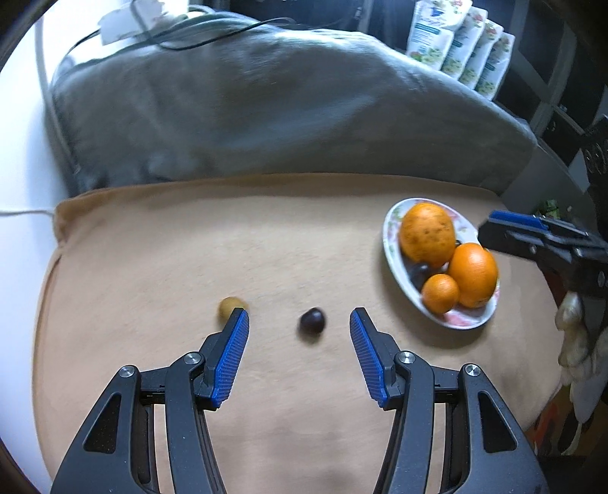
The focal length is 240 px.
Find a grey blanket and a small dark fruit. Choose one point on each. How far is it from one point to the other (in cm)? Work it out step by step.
Grey blanket: at (266, 98), depth: about 20.0 cm
Small dark fruit: at (313, 319), depth: about 19.2 cm
Difference across the image: about 21.8 cm
Depth difference = 20.0 - 19.2 = 0.8 cm
Total distance = sqrt(difference across the image^2 + depth difference^2) = sqrt(21.8^2 + 0.8^2) = 21.8 cm
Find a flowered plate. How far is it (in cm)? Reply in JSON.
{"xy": [461, 318], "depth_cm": 19.9}
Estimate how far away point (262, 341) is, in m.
0.19
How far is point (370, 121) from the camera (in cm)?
22.9
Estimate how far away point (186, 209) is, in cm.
25.7
